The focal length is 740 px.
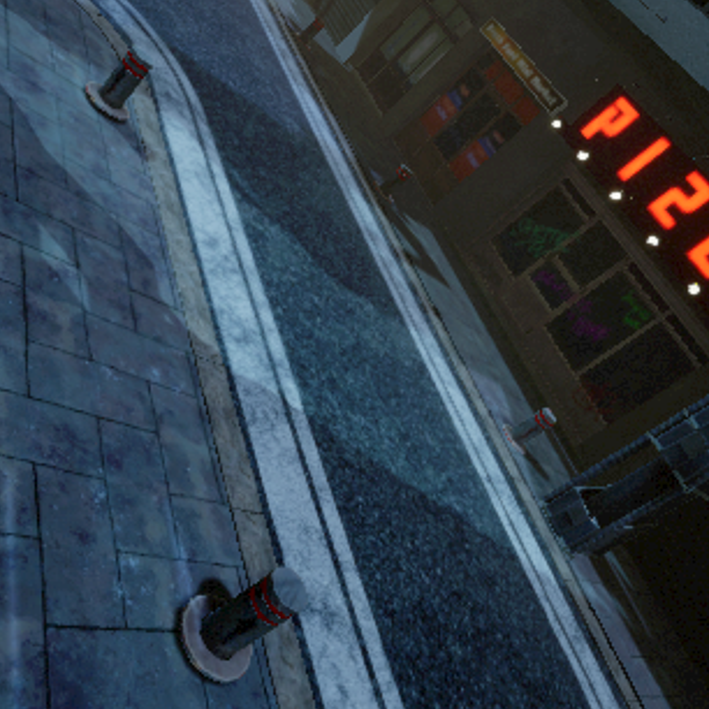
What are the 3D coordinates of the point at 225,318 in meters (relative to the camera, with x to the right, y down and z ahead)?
(-1.06, -0.29, 6.00)

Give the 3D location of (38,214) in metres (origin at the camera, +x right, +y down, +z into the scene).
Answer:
(-2.14, -0.95, 4.90)

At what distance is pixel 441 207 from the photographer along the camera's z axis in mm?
14036

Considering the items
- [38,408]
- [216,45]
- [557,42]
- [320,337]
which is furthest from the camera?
[557,42]

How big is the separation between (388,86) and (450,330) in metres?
8.51

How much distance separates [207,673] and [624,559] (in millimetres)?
7627

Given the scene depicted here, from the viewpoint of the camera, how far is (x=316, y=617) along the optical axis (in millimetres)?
4540

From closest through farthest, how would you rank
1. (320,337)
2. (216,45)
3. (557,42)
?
1. (320,337)
2. (216,45)
3. (557,42)

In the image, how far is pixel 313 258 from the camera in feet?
27.1

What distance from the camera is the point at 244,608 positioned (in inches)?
139

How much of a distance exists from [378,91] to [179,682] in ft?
50.5

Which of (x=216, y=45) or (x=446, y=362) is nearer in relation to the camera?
(x=446, y=362)

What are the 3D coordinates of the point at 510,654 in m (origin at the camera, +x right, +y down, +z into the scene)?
(1.25, 2.44, 6.08)

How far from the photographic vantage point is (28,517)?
3.39 metres

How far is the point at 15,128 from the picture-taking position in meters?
5.33

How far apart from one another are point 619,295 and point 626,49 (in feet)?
11.9

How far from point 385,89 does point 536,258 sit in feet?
20.6

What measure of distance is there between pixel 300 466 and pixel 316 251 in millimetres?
3640

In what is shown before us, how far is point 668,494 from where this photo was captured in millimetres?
7893

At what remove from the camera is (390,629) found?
5.03m

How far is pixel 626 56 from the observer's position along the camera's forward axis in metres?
11.6

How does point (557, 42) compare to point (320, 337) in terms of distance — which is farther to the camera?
point (557, 42)

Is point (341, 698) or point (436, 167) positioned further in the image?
point (436, 167)
